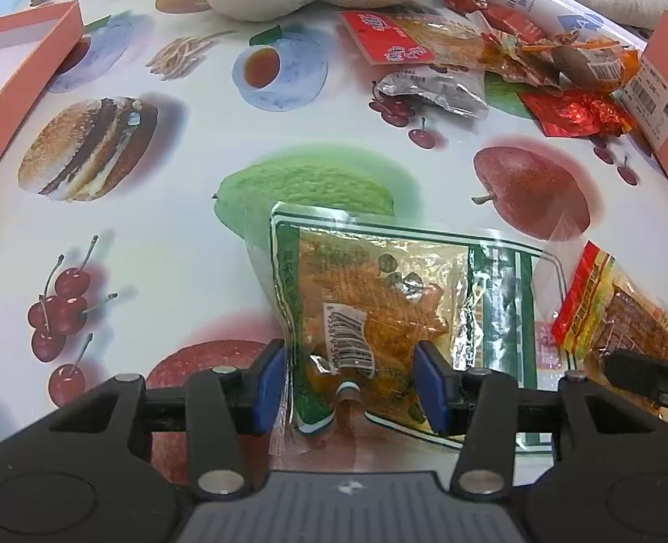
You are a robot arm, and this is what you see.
From the camera's point of view, is the spot at (505, 226) more than 15 centimetres away? Yes or no? -> Yes
Quick one: depth of the spot at (360, 419), in centimeters? A rough figure will do. -> About 16 centimetres
I'd like to know the distance between the spot at (360, 419) and the spot at (65, 261). [centimeters] A rough figure will do. -> About 16 centimetres
I want to know how far the spot at (490, 64) is from the camera. [centimeters] A rough figure will do. -> About 31 centimetres
Are the camera and the spot at (560, 107) separated by more than 80 centimetres? Yes or no? -> No
Could you tell me how far apart the spot at (498, 470) and the spot at (490, 64) really are, in centimeters? A rough figure will do. -> About 33 centimetres
Can you tell me whether the spot at (498, 470) or the spot at (65, 261) is closer to the camera? -> The spot at (498, 470)
is the spot at (215, 223) closer than 9.6 centimetres to the camera
Yes or no? -> No
